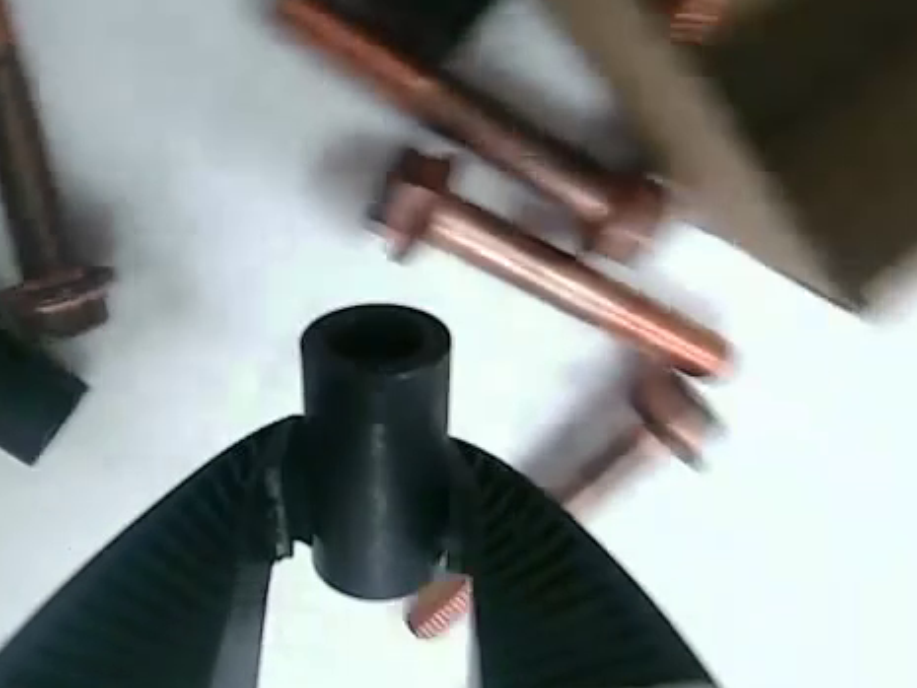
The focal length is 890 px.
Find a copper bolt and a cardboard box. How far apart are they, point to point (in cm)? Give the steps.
Copper bolt: at (620, 209), depth: about 15.4 cm
Cardboard box: at (835, 137), depth: about 14.5 cm
Gap in the image plane: about 3.4 cm
Depth gap = 15.4 - 14.5 = 0.9 cm
Straight-line distance = sqrt(gap in the image plane^2 + depth gap^2) = sqrt(3.4^2 + 0.9^2) = 3.5 cm
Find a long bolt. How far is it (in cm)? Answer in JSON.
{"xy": [419, 209], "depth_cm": 14.9}
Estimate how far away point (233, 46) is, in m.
0.152
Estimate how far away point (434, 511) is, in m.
0.126
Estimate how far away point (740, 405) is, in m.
0.180
